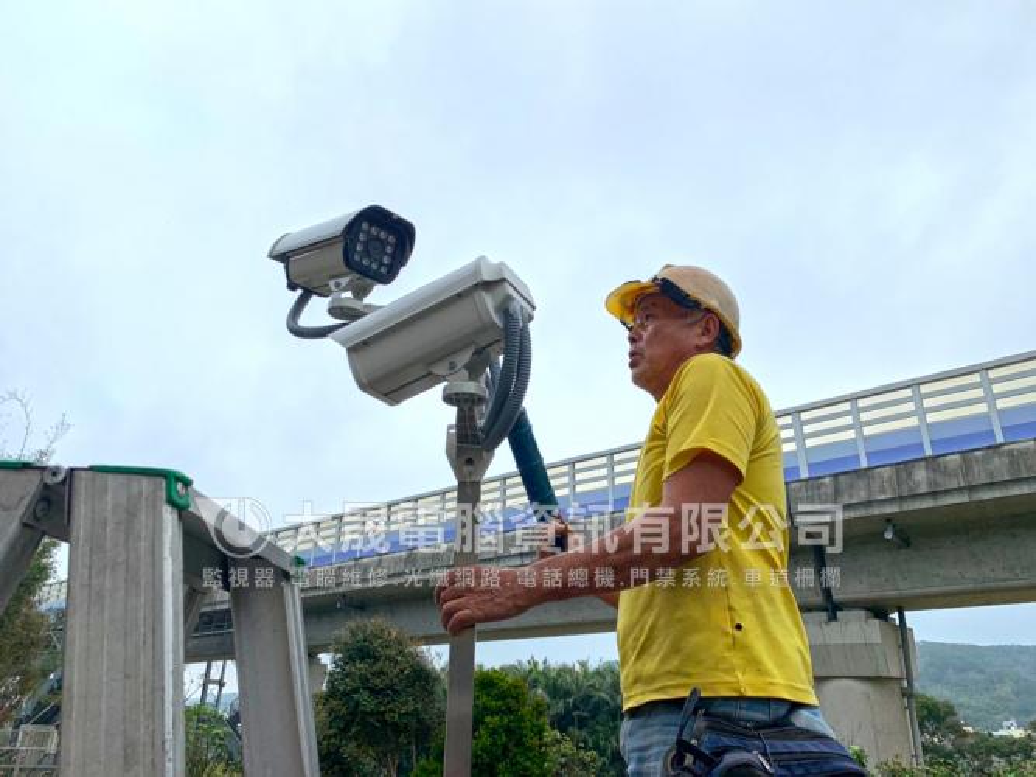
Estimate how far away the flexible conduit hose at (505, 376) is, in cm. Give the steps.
Opposite edges: (514, 301), (493, 451)
Physical size ~ 36.4 cm
Size in pixels = sqrt((514 - 493)**2 + (451 - 301)**2) = 151 px
Focal length ~ 820 px
Depth = focal length * physical size / size in pixels = 820 * 36.4 / 151 = 197.7 cm
